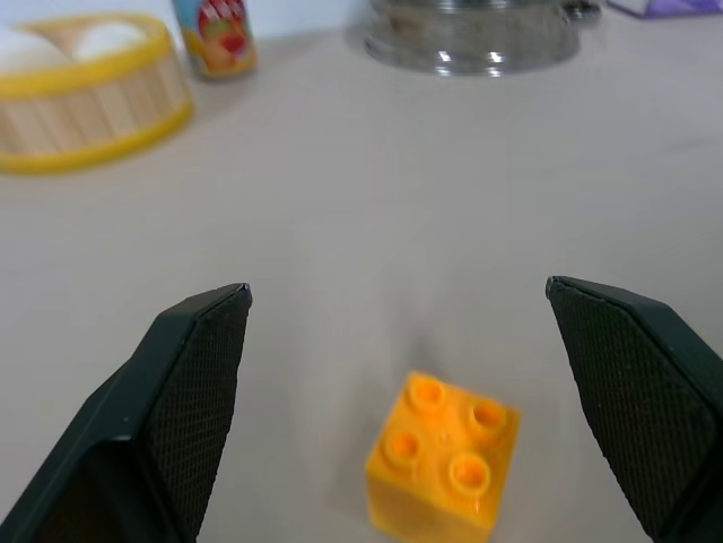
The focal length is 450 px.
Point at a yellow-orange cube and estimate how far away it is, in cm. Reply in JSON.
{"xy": [444, 455], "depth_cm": 11.4}
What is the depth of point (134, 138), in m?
0.312
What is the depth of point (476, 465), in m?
0.110
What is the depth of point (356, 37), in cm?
49.6
